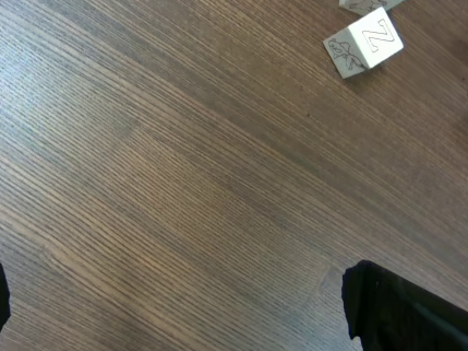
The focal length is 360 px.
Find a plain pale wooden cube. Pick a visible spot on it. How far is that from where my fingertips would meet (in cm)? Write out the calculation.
Where the fingertips would meet: at (179, 280), depth ≈ 9.5 cm
Plain pale wooden cube: at (367, 43), depth ≈ 22.4 cm
Ahead = object depth - fingertip depth = 22.4 - 9.5 = 12.9 cm
Right of the fingertips ≈ 11.8 cm
Down from the fingertips ≈ -10.5 cm
Straight-line distance = sqrt(ahead^2 + right^2 + down^2) = sqrt(12.9^2 + 11.8^2 + (-10.5)^2) = 20.4 cm
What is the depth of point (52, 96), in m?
0.218
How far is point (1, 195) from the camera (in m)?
0.209
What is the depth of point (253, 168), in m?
0.239
